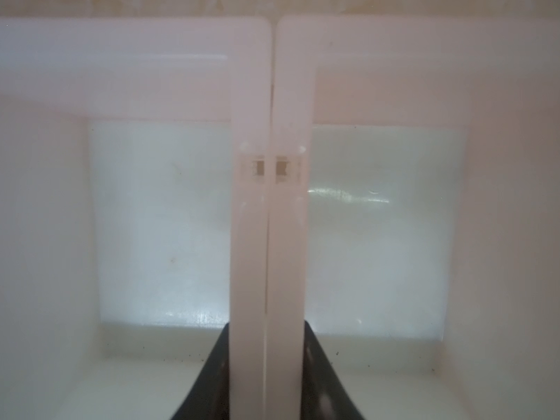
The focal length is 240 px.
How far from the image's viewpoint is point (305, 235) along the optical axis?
0.211ft

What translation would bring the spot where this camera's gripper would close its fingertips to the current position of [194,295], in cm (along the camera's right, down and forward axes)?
(-4.7, 0.3, 5.0)

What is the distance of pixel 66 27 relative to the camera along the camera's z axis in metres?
0.056

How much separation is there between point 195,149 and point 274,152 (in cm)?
9.0

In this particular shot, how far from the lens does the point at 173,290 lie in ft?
0.475

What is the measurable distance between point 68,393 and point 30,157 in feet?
0.383

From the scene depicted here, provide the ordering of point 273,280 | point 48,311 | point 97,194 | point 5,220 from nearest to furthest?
1. point 273,280
2. point 5,220
3. point 48,311
4. point 97,194

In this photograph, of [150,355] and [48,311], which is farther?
[150,355]

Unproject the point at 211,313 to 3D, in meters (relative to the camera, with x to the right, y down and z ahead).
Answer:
(-0.044, 0.061, 0.149)

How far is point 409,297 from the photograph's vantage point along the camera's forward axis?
15.2 centimetres

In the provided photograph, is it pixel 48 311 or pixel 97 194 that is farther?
pixel 97 194

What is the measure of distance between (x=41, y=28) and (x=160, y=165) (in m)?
0.082

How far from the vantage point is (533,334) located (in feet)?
0.352

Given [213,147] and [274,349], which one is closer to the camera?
[274,349]

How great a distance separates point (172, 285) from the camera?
0.474ft

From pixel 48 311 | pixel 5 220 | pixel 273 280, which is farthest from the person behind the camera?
pixel 48 311

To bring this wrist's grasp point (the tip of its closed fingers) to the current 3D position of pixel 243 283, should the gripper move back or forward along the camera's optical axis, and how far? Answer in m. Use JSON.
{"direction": "back", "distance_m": 0.029}

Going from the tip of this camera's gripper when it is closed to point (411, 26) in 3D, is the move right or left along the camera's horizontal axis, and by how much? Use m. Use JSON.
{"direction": "right", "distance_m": 0.039}

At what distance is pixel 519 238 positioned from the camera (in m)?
0.113

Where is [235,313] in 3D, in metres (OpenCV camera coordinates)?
(-0.013, 0.028, 0.069)

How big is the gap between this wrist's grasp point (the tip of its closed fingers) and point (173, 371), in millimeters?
88

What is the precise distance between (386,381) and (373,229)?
0.090 m

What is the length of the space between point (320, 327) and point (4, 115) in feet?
0.599

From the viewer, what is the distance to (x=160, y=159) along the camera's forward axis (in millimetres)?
134

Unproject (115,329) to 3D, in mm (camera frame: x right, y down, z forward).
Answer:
(-105, 71, 145)

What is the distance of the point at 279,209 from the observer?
64 mm
